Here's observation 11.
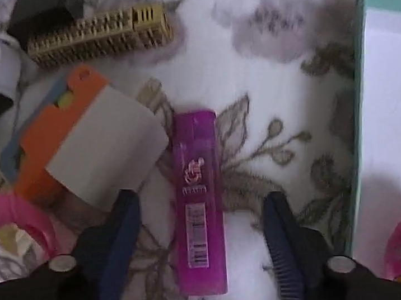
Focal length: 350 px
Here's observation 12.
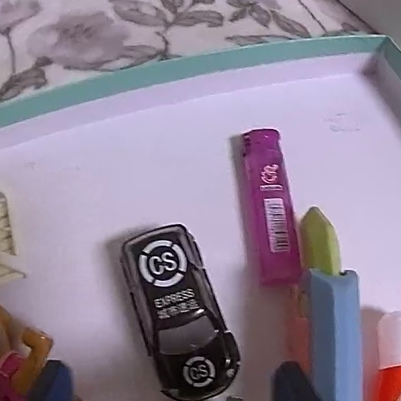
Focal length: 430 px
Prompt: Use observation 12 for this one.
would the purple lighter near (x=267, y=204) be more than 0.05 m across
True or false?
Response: false

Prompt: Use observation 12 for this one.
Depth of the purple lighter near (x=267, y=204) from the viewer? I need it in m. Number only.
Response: 0.183

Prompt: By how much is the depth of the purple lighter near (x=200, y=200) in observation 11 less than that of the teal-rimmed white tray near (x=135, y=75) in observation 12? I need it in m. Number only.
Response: 0.070

